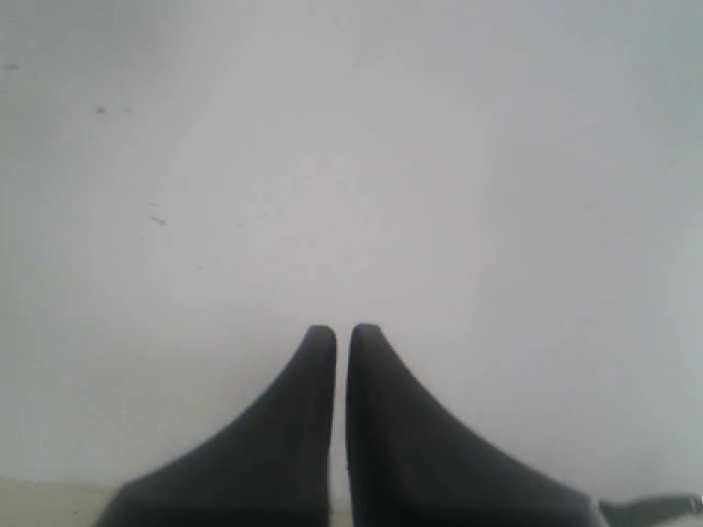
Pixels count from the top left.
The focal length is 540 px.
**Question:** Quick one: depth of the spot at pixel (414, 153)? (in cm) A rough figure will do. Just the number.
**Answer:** 65

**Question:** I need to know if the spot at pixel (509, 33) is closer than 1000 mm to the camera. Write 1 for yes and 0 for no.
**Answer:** 1

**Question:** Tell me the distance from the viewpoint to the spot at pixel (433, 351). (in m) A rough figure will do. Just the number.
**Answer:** 0.71

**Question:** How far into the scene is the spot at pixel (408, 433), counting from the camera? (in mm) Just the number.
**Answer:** 73

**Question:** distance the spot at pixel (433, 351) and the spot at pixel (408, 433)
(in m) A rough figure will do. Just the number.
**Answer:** 0.66

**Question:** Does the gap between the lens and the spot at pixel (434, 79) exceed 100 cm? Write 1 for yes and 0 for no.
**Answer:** 0

